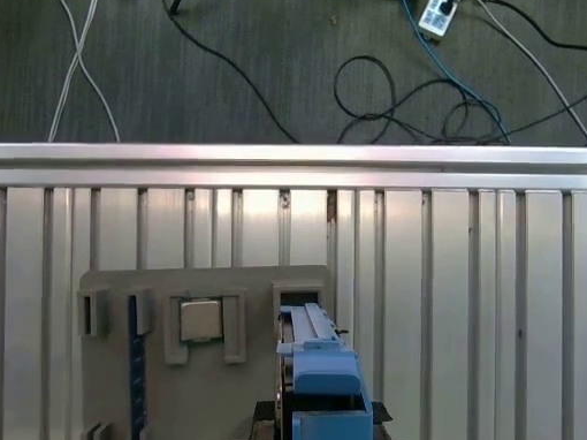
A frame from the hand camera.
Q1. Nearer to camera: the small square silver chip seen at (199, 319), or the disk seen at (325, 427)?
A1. The disk, I think.

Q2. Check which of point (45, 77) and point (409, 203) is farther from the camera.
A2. My answer is point (45, 77).

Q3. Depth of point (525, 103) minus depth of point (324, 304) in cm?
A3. My estimate is 92.2 cm.

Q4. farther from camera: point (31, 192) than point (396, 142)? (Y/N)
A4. N

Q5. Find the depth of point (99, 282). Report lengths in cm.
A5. 37.0 cm, roughly.

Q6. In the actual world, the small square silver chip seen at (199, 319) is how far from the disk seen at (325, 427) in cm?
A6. Estimated: 25.9 cm.

